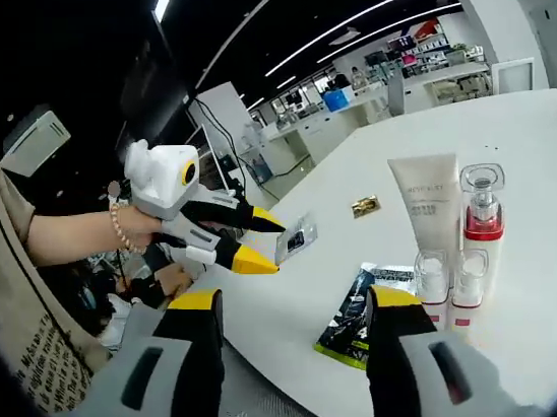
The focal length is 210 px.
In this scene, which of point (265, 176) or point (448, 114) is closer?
point (448, 114)

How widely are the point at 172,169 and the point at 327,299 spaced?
10.95 inches

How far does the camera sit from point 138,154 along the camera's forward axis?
170mm

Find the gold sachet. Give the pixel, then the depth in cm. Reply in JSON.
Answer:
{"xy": [365, 205], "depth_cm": 46.5}

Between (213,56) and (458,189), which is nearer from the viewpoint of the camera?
(458,189)

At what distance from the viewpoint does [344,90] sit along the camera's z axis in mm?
2547

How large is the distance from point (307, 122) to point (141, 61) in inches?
103.07

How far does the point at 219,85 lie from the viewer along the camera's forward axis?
404.5cm

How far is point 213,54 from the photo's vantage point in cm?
284.6

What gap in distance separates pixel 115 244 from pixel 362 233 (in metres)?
0.412

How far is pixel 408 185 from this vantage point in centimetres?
15.0

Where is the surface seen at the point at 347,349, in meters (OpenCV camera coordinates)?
(0.080, 0.176, 0.212)

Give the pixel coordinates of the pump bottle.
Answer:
[482, 218]

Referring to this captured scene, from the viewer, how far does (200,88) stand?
3959 millimetres

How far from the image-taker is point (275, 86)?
15.883 ft

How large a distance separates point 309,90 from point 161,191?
5.544 metres

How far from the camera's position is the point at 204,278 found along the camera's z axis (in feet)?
1.902

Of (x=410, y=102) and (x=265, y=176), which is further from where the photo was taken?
(x=265, y=176)

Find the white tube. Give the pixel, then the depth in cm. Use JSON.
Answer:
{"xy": [425, 205], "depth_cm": 14.6}

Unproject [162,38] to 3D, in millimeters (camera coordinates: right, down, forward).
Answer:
(-333, -456, 380)
